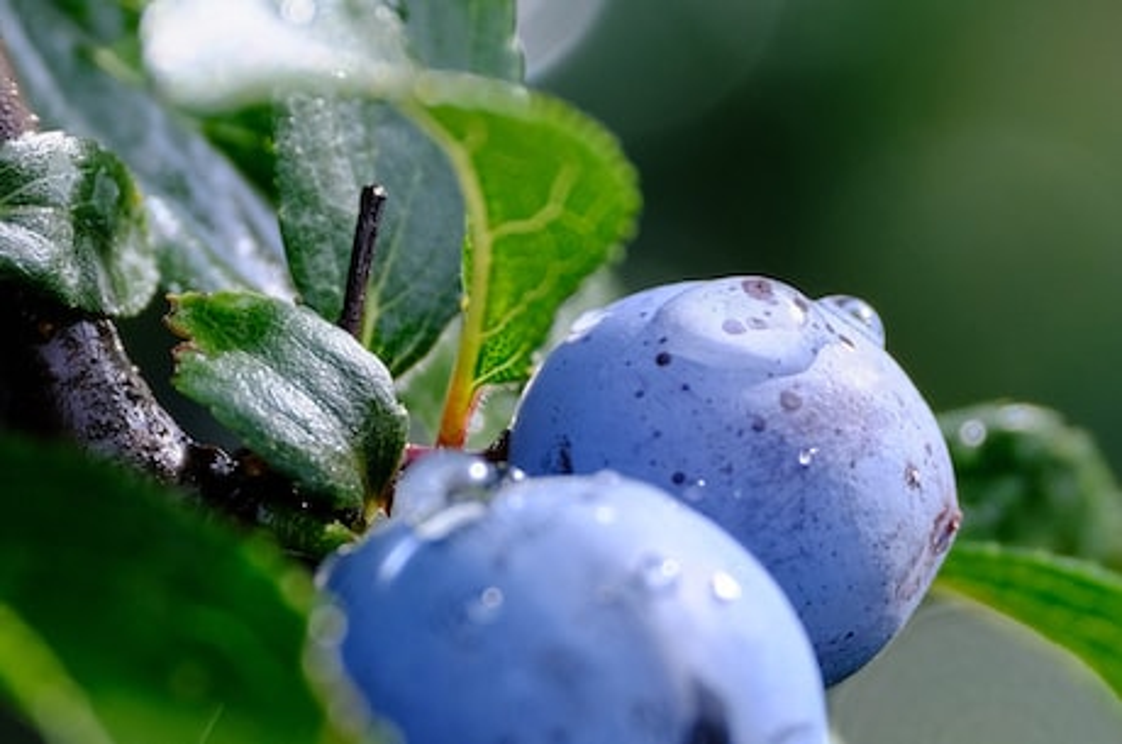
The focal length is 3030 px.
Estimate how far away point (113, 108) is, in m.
0.12
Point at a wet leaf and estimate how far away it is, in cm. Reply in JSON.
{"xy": [293, 391], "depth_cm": 8.5}
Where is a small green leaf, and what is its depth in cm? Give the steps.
Pixel: (520, 218)
Opposite edges: (462, 442), (530, 96)
Size in pixels = √((530 - 462)² + (442 - 96)²) = 353 px
Physical size ≈ 1.0 cm
Depth = focal length × physical size / size in pixels = 3030 × 1.0 / 353 = 8.6 cm
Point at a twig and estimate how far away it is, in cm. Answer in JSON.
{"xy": [362, 259], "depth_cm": 8.9}
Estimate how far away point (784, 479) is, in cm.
8.2
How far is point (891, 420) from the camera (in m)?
0.08
